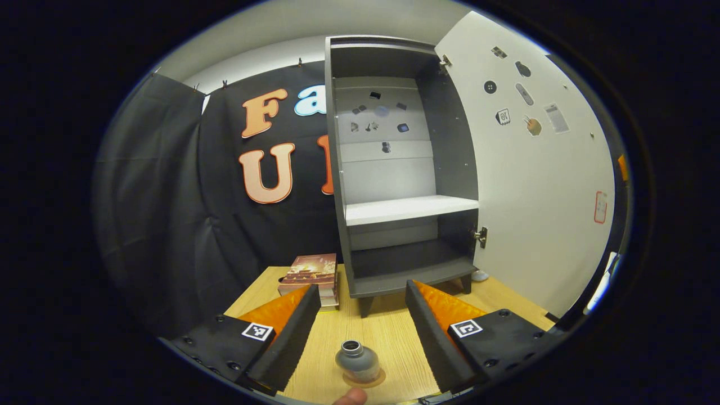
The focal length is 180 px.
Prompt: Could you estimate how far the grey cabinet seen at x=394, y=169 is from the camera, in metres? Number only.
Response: 0.666

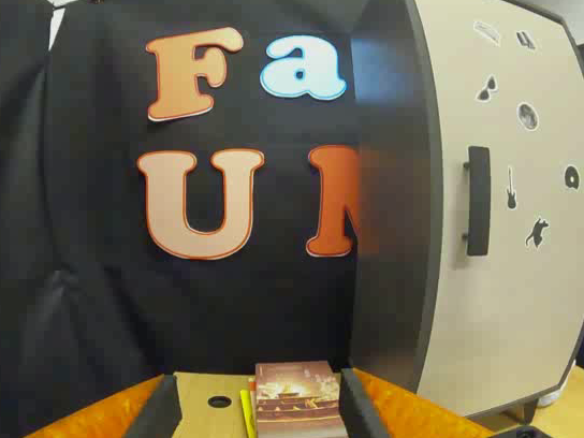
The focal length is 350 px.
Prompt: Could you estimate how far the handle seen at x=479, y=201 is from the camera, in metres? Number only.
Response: 0.379

